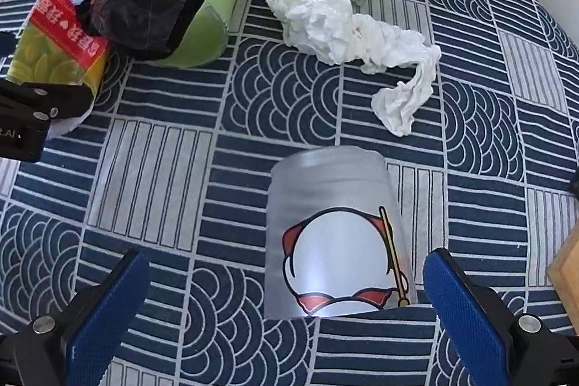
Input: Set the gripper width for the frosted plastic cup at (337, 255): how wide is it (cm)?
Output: Approx. 5.6 cm.
